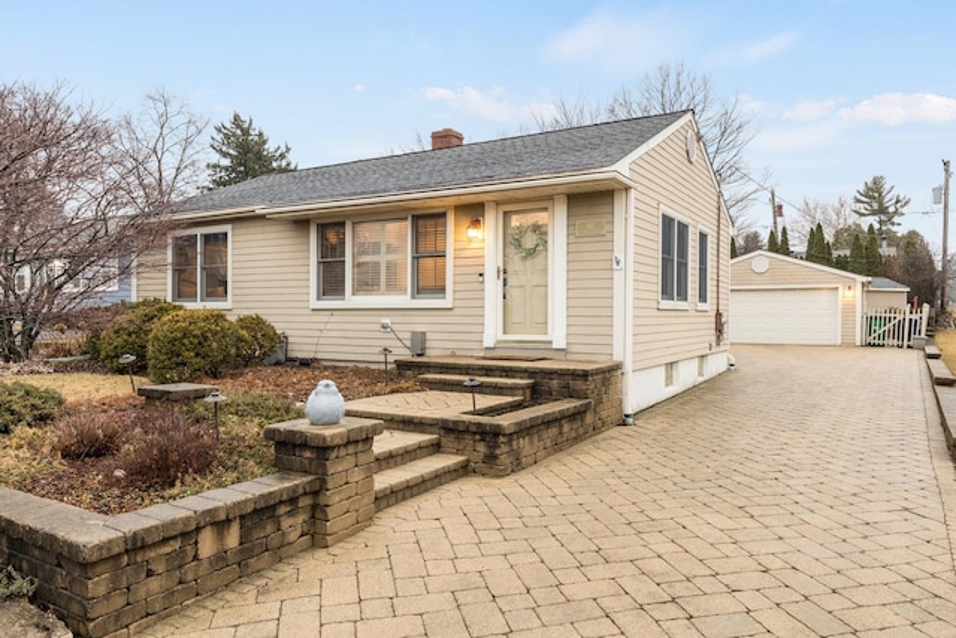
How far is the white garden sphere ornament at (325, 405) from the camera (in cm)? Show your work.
Endpoints: (325, 379), (325, 425)
True size ≈ 28.3 cm
Size in the image = 425 - 379 = 46 px
Focal length ≈ 600 px
Depth = focal length * true size / size in the image = 600 * 28.3 / 46 = 369.1 cm
